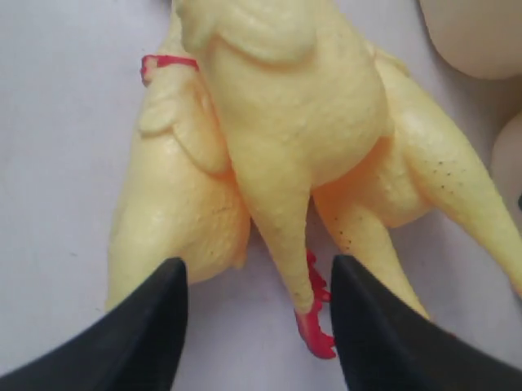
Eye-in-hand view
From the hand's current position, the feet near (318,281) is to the right.
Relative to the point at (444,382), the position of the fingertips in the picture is higher.
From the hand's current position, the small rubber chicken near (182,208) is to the left.
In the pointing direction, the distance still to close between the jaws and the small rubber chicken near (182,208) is 7.0 centimetres.
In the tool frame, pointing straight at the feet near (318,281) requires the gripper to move down.
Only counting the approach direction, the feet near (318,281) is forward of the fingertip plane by 12.6 centimetres.
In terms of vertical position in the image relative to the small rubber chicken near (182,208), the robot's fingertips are further down.
